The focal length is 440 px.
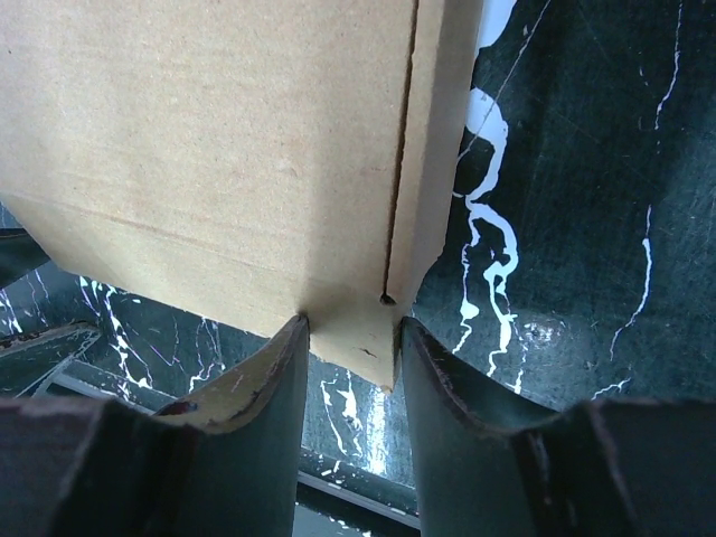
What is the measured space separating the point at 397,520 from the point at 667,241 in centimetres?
20.0

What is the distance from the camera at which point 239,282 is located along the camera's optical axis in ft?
0.488

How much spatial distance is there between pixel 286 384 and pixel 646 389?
0.127m

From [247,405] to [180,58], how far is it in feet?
0.311

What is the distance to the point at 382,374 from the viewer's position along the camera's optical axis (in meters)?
0.144

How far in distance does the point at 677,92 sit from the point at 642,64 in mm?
12

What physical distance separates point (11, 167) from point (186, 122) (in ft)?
0.323

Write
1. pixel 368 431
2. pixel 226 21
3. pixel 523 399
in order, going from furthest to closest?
pixel 368 431, pixel 226 21, pixel 523 399

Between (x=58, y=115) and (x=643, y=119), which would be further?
(x=58, y=115)

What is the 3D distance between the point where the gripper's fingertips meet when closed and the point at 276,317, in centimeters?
2.8

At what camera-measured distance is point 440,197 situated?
128mm

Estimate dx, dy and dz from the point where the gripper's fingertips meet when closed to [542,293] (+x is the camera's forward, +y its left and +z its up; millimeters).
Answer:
(5, -65, 12)

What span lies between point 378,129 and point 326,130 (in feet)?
0.045

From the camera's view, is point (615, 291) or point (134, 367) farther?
point (134, 367)

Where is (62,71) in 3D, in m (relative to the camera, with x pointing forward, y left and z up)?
(0.138, 0.096, 0.064)

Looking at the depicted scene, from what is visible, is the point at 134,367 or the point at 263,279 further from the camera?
the point at 134,367

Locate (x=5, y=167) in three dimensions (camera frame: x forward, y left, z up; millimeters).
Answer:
(172, 142, 42)

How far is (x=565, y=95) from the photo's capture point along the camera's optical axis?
13.0cm

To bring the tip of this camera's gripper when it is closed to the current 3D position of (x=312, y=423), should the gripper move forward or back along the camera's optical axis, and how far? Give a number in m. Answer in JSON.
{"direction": "forward", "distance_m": 0.077}

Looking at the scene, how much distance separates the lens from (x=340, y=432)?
220 millimetres

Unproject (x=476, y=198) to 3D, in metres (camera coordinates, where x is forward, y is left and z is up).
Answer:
(0.152, -0.039, 0.026)

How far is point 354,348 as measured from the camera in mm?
142

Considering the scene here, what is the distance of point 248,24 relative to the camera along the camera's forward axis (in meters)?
0.105

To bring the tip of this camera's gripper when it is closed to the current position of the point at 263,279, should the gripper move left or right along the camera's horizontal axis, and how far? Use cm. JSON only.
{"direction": "left", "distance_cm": 3.0}

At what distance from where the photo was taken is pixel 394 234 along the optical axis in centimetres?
11.0

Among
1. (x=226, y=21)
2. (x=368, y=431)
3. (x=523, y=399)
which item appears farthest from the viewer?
(x=368, y=431)

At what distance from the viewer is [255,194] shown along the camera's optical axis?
0.124 metres
